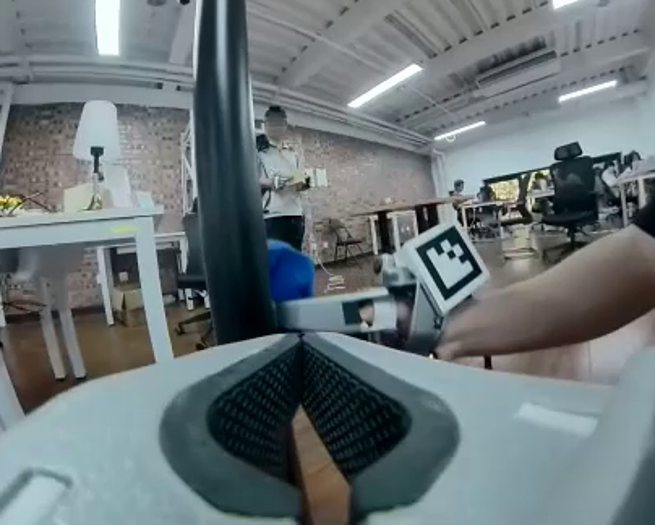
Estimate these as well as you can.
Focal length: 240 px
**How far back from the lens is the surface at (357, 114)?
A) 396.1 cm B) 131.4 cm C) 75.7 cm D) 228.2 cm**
A

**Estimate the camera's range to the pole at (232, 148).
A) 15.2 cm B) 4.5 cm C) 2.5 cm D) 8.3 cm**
A

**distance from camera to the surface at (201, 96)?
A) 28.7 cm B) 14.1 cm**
B

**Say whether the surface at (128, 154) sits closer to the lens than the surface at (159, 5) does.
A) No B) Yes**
A

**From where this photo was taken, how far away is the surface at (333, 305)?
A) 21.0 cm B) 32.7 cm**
A

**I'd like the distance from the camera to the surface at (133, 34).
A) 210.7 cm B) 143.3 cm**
B

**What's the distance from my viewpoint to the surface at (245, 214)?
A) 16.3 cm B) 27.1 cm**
A

